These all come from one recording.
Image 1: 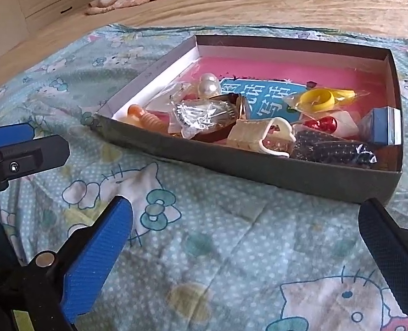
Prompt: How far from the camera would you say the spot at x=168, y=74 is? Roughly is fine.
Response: 38 cm.

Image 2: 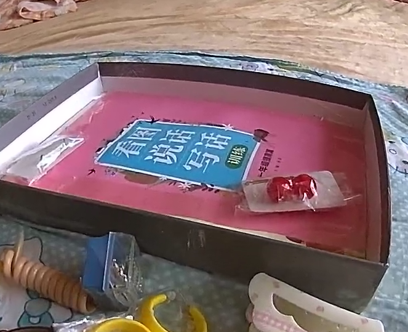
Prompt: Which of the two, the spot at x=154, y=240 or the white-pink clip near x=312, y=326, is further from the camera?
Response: The spot at x=154, y=240.

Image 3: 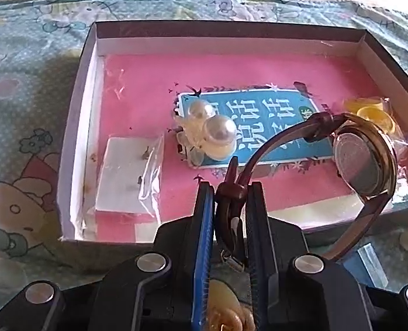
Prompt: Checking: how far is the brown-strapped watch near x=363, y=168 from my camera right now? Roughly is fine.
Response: 13 cm.

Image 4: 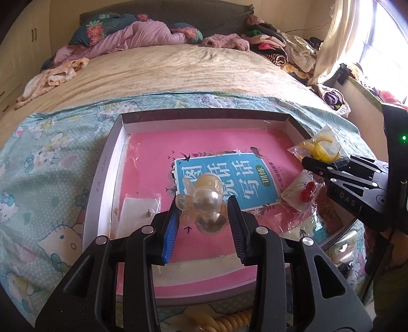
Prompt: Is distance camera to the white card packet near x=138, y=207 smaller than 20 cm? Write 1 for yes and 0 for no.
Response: 1

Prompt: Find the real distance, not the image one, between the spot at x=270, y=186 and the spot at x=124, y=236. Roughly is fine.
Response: 17 cm.

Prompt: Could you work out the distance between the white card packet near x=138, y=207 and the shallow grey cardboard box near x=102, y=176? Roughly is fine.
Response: 5 cm.

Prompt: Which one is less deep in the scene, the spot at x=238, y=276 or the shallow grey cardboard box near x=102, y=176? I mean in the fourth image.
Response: The spot at x=238, y=276.

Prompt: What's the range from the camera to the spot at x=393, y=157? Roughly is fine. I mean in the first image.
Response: 18 cm.

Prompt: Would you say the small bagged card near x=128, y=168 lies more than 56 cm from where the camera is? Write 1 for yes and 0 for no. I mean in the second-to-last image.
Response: 0

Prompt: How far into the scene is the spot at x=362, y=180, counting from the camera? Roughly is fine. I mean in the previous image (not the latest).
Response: 13 cm.

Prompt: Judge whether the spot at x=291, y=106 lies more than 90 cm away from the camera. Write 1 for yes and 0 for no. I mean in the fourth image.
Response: 0

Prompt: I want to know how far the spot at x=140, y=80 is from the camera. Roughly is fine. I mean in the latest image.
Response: 38 cm.

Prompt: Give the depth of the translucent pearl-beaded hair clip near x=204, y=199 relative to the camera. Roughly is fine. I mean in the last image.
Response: 10 cm.

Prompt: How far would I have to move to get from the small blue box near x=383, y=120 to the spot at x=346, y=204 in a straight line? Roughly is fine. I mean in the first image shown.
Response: 7 cm.

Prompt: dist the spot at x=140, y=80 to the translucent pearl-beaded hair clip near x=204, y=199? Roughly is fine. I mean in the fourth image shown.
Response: 42 cm.

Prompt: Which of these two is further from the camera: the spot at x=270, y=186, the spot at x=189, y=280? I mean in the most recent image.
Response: The spot at x=270, y=186.

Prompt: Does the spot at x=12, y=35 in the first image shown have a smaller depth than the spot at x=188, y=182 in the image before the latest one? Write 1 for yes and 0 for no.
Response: 0

